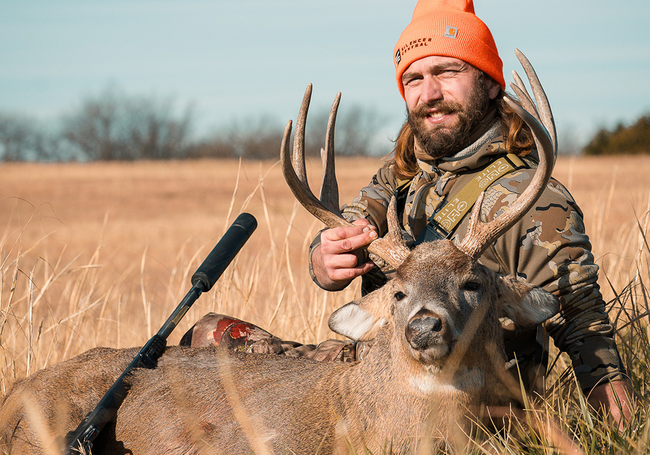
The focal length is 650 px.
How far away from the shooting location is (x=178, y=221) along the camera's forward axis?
2356cm

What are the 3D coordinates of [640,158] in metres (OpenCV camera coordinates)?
(16.20, -3.52, 33.62)

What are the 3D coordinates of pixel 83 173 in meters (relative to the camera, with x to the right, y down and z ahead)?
(-13.45, -2.99, 36.47)

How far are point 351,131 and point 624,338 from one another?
4755cm

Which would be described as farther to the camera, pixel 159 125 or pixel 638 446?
pixel 159 125

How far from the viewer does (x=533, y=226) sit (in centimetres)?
384

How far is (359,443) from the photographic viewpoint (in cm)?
340

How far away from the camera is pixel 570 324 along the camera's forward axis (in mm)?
3732

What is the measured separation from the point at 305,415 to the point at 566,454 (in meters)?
1.37

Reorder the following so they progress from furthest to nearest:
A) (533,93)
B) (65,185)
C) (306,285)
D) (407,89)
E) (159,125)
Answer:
(159,125) > (65,185) > (306,285) > (407,89) > (533,93)

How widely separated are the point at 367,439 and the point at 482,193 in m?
1.43

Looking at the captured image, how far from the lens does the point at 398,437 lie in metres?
3.34

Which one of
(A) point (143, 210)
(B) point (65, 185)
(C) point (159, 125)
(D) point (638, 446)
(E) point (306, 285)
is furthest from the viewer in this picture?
(C) point (159, 125)

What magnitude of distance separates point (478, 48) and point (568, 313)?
202 cm

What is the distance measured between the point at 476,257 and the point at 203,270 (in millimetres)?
2098

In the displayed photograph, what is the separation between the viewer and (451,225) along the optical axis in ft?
13.6

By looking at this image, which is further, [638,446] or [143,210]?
[143,210]

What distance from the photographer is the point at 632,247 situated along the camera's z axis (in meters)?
7.79

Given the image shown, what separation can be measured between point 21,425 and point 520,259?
125 inches

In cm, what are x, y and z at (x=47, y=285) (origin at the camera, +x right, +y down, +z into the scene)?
(-227, 48, 535)

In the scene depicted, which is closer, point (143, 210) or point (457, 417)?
point (457, 417)

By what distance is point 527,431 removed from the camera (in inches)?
136

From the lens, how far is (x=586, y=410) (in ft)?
10.4
